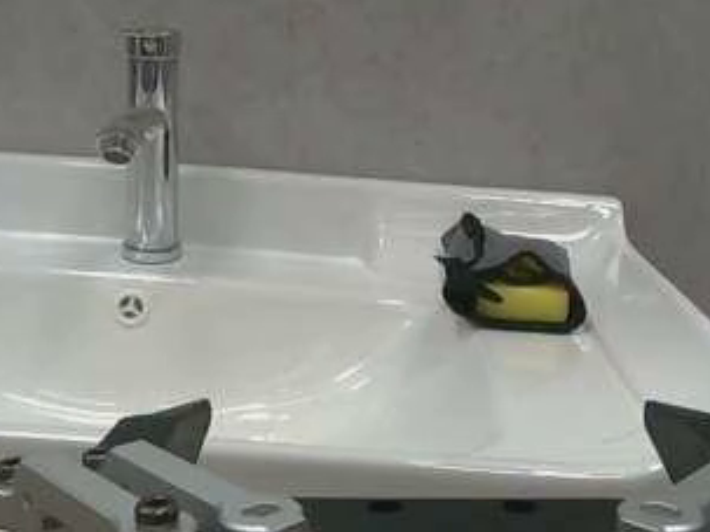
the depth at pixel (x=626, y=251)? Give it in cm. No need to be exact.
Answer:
75
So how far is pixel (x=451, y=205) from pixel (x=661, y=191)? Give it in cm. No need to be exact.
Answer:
20
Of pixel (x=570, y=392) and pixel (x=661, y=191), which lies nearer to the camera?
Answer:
pixel (x=570, y=392)
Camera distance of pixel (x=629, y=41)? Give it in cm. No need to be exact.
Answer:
80
